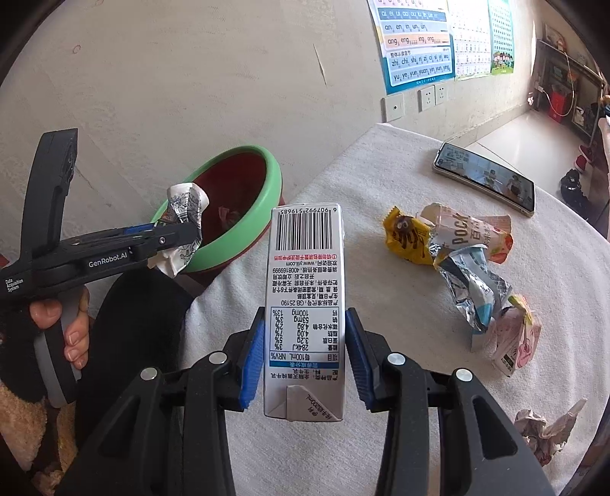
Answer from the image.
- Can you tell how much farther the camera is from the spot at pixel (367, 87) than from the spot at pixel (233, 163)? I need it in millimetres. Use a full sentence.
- The front-to-back separation from the spot at pixel (233, 163) back to the spot at pixel (367, 87) is 108 mm.
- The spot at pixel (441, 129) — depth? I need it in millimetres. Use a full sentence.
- The spot at pixel (441, 129) lies at roughly 745 mm from the camera.
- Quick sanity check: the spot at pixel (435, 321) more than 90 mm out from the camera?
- Yes
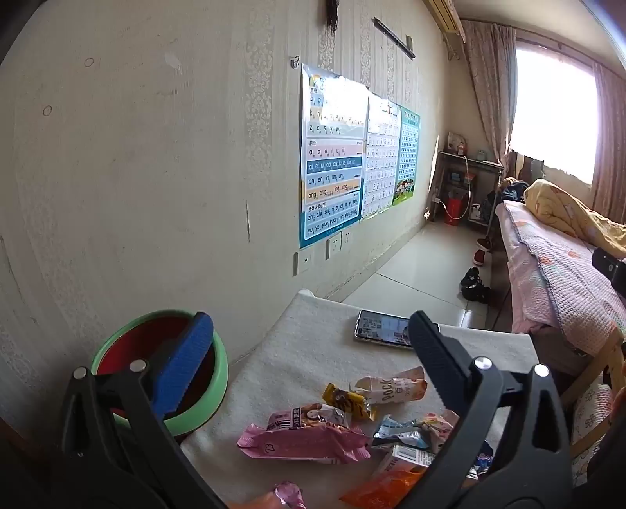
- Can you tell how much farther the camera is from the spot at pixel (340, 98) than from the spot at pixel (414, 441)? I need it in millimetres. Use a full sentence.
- The front-to-back separation from the spot at pixel (414, 441) back to the spot at pixel (340, 98) is 537 mm.
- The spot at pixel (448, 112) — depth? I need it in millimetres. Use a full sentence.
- The spot at pixel (448, 112) lies at roughly 1997 mm from the camera.
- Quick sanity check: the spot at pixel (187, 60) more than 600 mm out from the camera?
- No
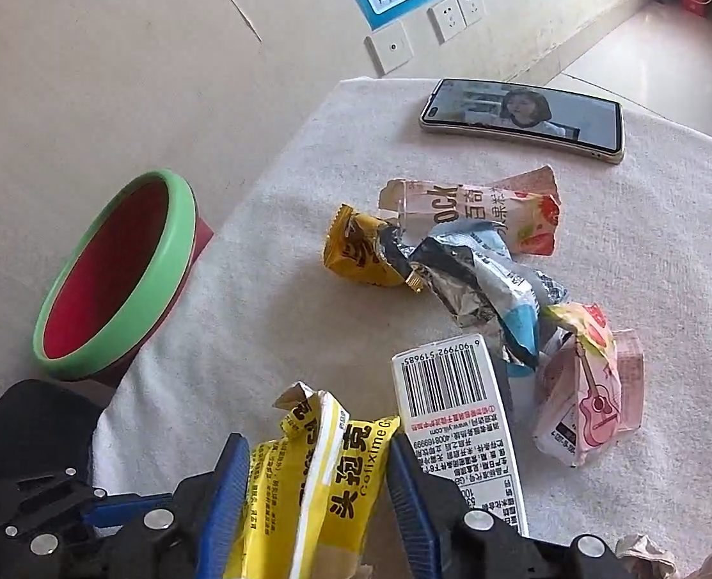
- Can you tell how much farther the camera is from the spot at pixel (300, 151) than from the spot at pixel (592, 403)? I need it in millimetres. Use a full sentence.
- The front-to-back separation from the spot at pixel (592, 403) back to the spot at pixel (300, 151) is 222 mm.
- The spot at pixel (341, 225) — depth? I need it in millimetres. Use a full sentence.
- The spot at pixel (341, 225) lies at roughly 251 mm from the camera.
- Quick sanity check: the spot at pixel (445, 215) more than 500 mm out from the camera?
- No
